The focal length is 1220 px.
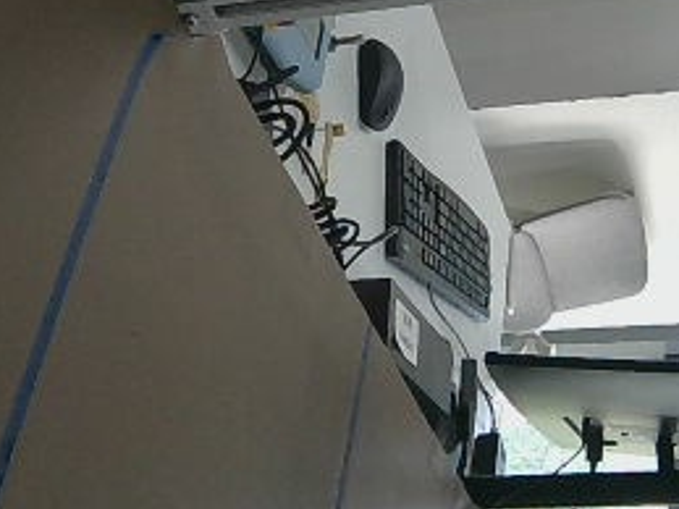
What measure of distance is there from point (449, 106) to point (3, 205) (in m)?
1.20

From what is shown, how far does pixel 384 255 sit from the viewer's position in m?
1.42

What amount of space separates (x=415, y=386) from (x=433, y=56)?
21.92 inches

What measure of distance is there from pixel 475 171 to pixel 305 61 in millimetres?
751

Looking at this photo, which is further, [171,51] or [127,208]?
[171,51]

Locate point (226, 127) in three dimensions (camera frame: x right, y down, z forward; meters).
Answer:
(-0.073, -0.083, 0.792)

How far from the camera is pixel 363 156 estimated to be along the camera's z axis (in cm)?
136.3

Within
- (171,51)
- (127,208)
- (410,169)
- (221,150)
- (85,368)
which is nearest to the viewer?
(85,368)

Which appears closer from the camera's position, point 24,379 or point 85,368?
point 24,379

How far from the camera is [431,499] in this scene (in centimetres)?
117.2

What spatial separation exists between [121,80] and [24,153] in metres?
0.10

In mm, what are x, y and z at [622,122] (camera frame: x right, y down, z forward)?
(614, -287, 2604)

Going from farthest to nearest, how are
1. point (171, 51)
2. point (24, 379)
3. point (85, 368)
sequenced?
point (171, 51)
point (85, 368)
point (24, 379)

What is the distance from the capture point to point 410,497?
1110mm

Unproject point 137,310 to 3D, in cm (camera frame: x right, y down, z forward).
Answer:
(-11.0, 3.0, 67.8)

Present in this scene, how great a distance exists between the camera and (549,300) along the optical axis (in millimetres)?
2944

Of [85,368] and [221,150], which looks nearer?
[85,368]

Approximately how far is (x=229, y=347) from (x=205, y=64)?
0.18m

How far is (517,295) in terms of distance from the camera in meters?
2.85

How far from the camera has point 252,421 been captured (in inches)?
31.87

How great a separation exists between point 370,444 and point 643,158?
184.3 centimetres

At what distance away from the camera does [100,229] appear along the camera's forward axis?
643 millimetres

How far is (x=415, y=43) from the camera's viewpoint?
62.01 inches
